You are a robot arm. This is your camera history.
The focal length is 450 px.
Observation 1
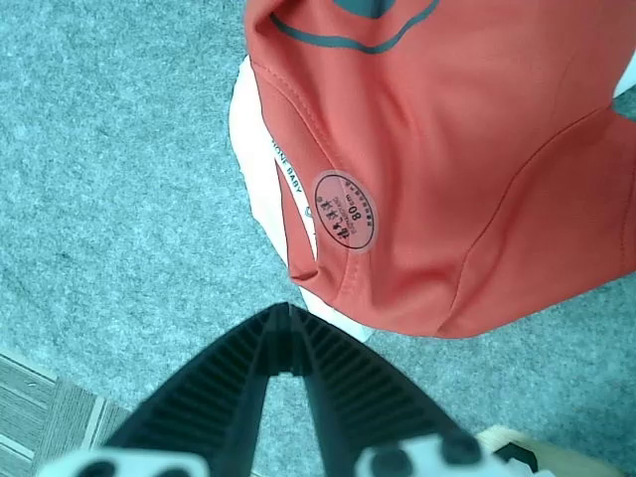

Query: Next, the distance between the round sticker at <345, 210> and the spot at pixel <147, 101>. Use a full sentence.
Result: The 3D distance between the round sticker at <345, 210> and the spot at pixel <147, 101> comes to 14.6 centimeters.
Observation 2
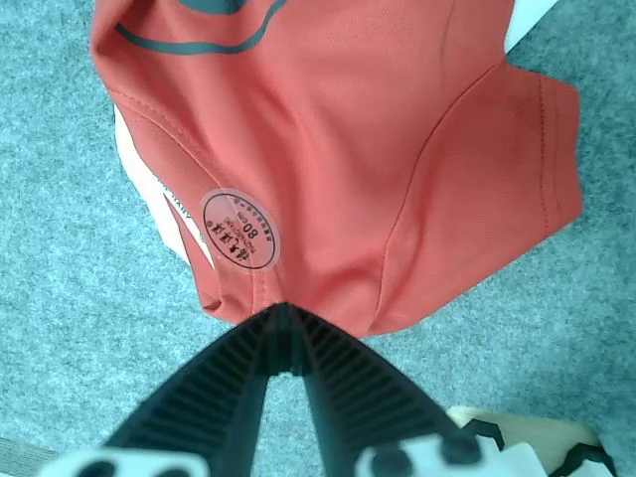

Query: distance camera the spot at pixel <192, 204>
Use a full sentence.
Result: Measured from the camera, the spot at pixel <192, 204> is 17.3 centimeters away.
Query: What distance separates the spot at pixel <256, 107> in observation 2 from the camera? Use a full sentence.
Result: The camera sees the spot at pixel <256, 107> in observation 2 at a depth of 17.8 centimeters.
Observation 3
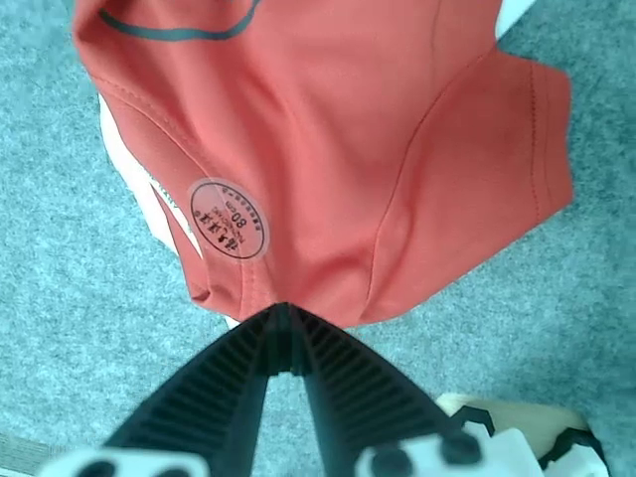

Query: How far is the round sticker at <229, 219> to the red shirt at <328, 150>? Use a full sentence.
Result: Measured point to point, the round sticker at <229, 219> and the red shirt at <328, 150> are 4.8 centimeters apart.
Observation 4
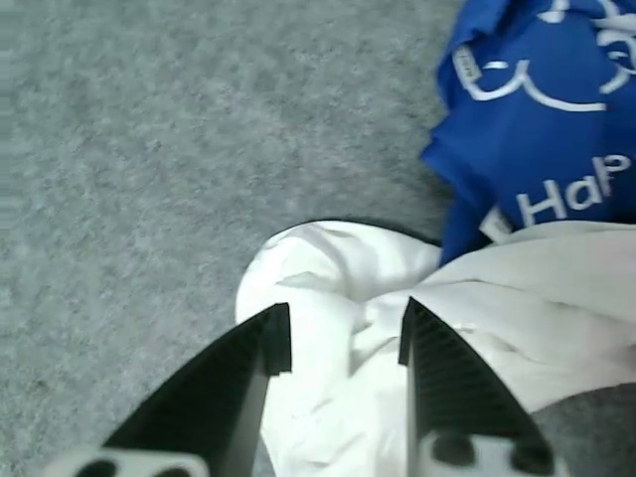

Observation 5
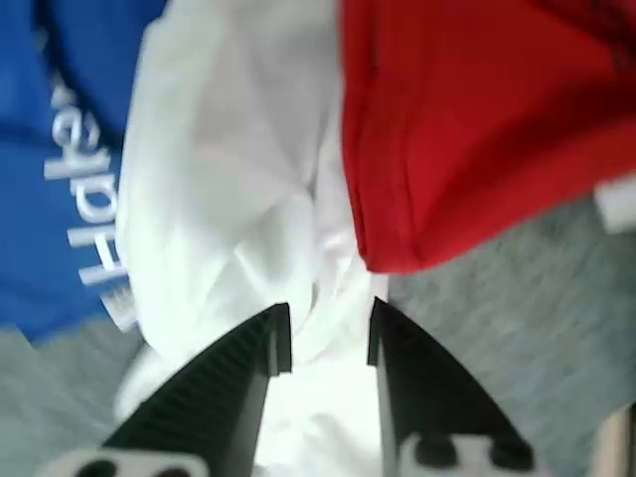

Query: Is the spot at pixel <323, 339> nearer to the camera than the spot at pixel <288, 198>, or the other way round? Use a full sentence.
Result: In this photo, of the spot at pixel <288, 198> and the spot at pixel <323, 339>, the one closer to the camera is the spot at pixel <288, 198>.
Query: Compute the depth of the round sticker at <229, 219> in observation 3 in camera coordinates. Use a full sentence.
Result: The round sticker at <229, 219> in observation 3 has a depth from the camera of 17.1 centimeters.
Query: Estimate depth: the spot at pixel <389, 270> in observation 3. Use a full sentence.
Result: From where the picture was taken, the spot at pixel <389, 270> in observation 3 is about 19.9 centimeters away.
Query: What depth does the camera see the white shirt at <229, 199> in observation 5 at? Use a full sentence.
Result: From where the picture was taken, the white shirt at <229, 199> in observation 5 is about 13.2 centimeters away.
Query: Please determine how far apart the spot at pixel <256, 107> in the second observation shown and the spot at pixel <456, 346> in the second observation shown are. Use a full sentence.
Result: The Euclidean distance from the spot at pixel <256, 107> in the second observation shown to the spot at pixel <456, 346> in the second observation shown measures 15.1 centimeters.
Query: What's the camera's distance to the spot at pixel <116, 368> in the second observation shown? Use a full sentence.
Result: The camera is separated from the spot at pixel <116, 368> in the second observation shown by 26.0 centimeters.
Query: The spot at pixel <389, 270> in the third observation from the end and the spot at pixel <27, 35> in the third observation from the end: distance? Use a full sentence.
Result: Between the spot at pixel <389, 270> in the third observation from the end and the spot at pixel <27, 35> in the third observation from the end, the distance is 21.0 centimeters.
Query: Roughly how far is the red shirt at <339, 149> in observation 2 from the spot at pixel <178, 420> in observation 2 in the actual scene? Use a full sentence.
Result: The vector from the red shirt at <339, 149> in observation 2 to the spot at pixel <178, 420> in observation 2 has a length of 12.5 centimeters.
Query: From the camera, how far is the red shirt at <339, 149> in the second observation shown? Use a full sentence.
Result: The red shirt at <339, 149> in the second observation shown has a depth from the camera of 18.2 centimeters.
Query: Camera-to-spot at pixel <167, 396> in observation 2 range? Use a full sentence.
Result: The camera is separated from the spot at pixel <167, 396> in observation 2 by 9.2 centimeters.
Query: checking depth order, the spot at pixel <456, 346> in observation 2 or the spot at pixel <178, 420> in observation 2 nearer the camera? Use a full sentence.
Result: Measured from the camera, the closer of the spot at pixel <456, 346> in observation 2 and the spot at pixel <178, 420> in observation 2 is the spot at pixel <178, 420> in observation 2.
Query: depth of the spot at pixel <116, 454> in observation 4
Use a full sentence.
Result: The distance from the camera to the spot at pixel <116, 454> in observation 4 is 7.3 centimeters.
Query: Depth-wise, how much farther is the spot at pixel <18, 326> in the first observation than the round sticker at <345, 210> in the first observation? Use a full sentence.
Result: The spot at pixel <18, 326> in the first observation sits deeper in the scene than the round sticker at <345, 210> in the first observation, by 10.5 centimeters.
